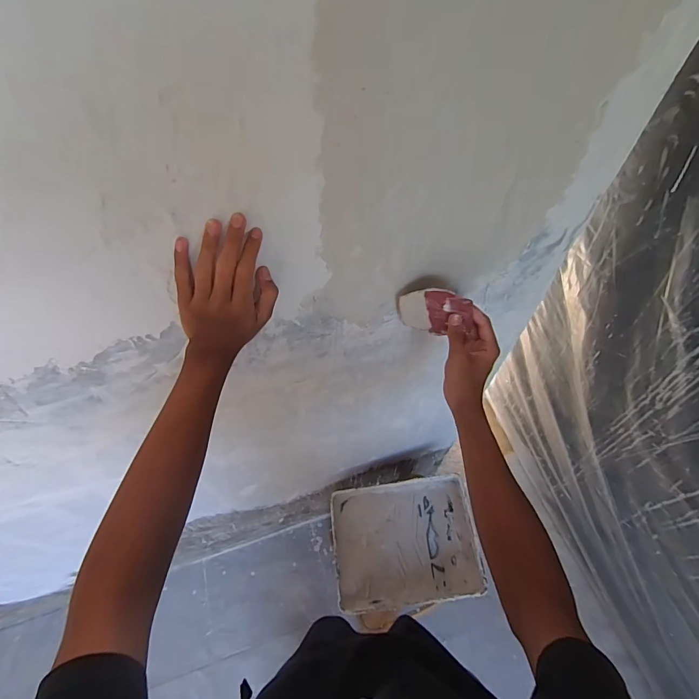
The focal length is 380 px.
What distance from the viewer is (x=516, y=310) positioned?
64.2 cm

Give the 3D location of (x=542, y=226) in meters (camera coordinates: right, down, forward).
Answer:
(0.251, -0.160, 0.500)

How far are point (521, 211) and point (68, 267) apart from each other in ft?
1.601

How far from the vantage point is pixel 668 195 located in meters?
0.522

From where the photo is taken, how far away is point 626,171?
0.557 m

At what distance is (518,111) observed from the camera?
362 mm

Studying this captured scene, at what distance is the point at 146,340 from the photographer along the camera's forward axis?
1.461ft

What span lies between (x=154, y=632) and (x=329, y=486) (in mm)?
703

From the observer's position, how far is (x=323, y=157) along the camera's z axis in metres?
0.341

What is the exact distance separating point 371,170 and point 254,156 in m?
0.109

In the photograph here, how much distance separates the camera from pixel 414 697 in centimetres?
37.3

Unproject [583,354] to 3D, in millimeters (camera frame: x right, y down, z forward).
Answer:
(513, 10, 842)

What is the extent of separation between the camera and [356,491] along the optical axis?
3.349 ft

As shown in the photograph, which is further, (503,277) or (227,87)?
(503,277)

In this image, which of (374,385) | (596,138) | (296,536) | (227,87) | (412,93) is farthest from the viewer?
(296,536)

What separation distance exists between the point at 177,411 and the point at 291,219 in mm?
235

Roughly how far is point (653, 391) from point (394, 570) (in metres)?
0.689

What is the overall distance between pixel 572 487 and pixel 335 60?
1.275 meters

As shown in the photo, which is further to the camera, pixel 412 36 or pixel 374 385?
pixel 374 385

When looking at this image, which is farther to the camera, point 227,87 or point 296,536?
point 296,536

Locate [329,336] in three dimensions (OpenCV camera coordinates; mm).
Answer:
(-29, -19, 545)

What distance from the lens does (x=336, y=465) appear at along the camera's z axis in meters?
1.037

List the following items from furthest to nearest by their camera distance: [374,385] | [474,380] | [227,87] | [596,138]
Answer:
[374,385] > [474,380] > [596,138] > [227,87]
